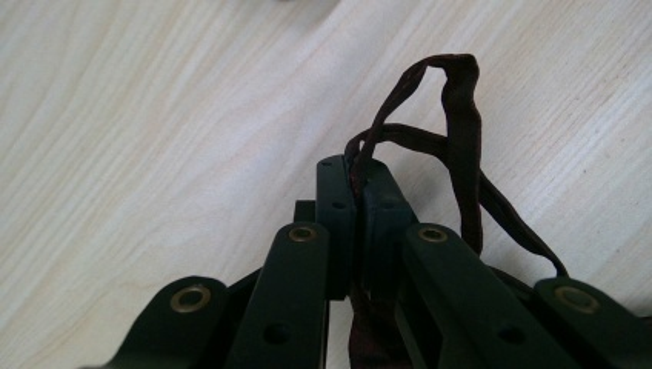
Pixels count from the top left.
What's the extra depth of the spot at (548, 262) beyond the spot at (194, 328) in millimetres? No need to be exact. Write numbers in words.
seventy-four millimetres
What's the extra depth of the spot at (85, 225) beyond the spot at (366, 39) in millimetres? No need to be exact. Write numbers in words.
twenty-two millimetres
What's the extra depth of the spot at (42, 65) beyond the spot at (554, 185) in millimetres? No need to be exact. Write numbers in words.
forty-six millimetres
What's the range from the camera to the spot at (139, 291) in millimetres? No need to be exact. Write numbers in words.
one hundred sixty millimetres
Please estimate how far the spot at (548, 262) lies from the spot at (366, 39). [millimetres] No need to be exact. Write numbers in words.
one hundred seventeen millimetres
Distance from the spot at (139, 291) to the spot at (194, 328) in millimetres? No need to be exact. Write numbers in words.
one hundred twenty-nine millimetres
